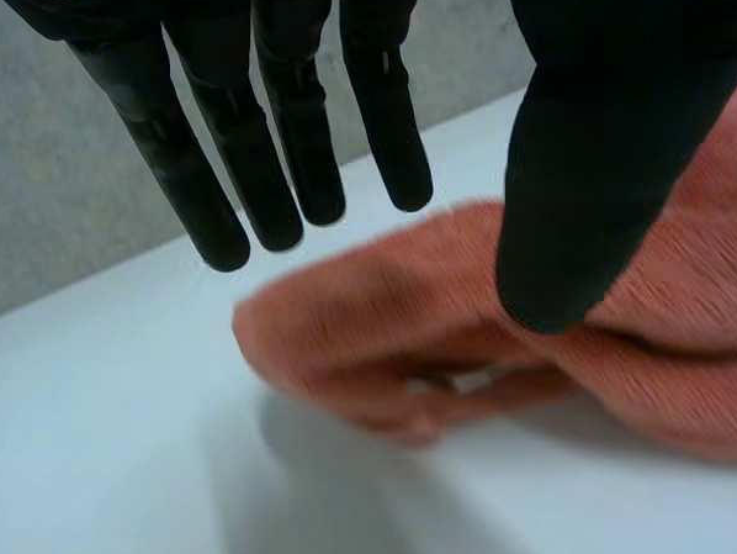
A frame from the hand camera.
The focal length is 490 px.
Query: Please report the distance between the lens and pixel x=626, y=527.
Result: 19.5 centimetres
Query: Work out how far pixel x=43, y=180 is from the camera's viewpoint.
Result: 60.3 centimetres
Query: Between pixel x=139, y=296 and pixel x=99, y=486, which is further from where the shot was taken?
Result: pixel x=139, y=296
Query: What's the depth of pixel x=608, y=478 in this frame?
Result: 21.5 centimetres
Query: So how far away from us is pixel x=54, y=198 in this picture?
Result: 61.4 centimetres
